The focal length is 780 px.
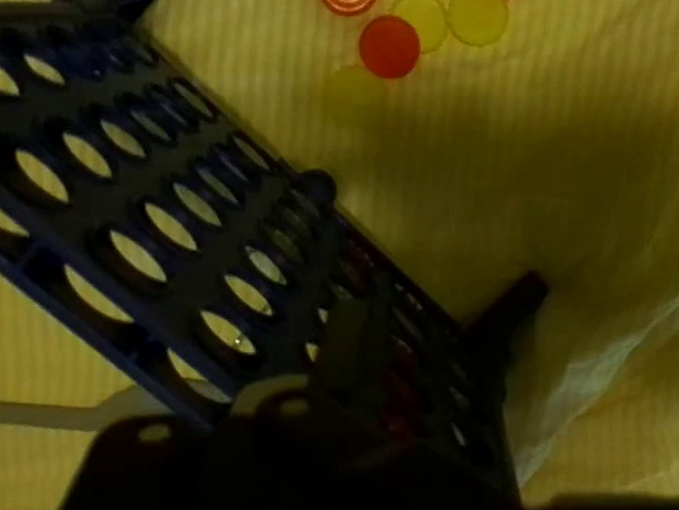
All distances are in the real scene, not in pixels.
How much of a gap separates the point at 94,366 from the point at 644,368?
0.311m

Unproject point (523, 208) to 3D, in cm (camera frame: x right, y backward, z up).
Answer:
(10.1, -41.7, 2.5)

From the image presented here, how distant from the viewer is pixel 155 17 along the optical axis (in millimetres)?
405

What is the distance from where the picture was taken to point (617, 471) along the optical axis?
17.39 inches

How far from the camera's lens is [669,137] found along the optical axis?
0.396 meters

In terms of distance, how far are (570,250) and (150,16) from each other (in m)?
0.250

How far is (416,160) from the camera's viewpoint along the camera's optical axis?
41.7cm

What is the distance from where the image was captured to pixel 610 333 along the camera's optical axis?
16.35 inches

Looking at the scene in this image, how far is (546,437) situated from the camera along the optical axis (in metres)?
0.437

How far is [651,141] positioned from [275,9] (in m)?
0.208

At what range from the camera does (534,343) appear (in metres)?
0.429

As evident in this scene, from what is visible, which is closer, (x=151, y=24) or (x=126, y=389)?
(x=151, y=24)

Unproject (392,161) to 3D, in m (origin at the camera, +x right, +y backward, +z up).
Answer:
(0.029, -0.418, 0.050)

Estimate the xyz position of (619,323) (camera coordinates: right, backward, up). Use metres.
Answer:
(0.153, -0.413, -0.038)

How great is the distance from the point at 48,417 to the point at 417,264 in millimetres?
228

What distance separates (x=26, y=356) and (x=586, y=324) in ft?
1.024

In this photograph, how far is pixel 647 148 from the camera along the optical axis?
0.399 m

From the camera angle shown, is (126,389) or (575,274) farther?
(126,389)

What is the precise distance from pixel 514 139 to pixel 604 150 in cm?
4.9

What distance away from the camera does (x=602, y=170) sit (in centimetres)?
40.5
